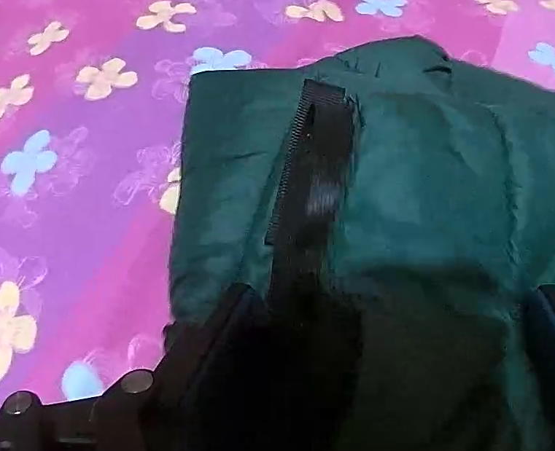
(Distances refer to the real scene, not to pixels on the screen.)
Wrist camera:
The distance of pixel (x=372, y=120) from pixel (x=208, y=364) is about 0.073 m.
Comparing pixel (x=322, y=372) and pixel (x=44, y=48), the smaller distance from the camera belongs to pixel (x=322, y=372).
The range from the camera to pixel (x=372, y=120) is 0.113 m.
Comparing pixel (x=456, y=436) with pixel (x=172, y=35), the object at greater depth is pixel (x=172, y=35).
